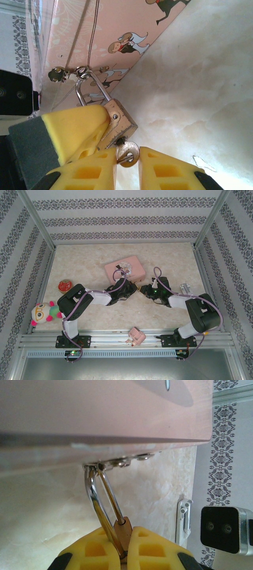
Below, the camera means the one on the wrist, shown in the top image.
For the next grasp on the pink tin near x=98, y=39, shift left or shift right?
Going by the photo, left.

Forward gap along the gripper's pointing direction between gripper tips and the padlock near x=119, y=122? In m, please.
0.014 meters in the pointing direction.

For the padlock near x=119, y=122, what's the left/right correction for the gripper? In m, please.
Best guess: 0.005 meters left.

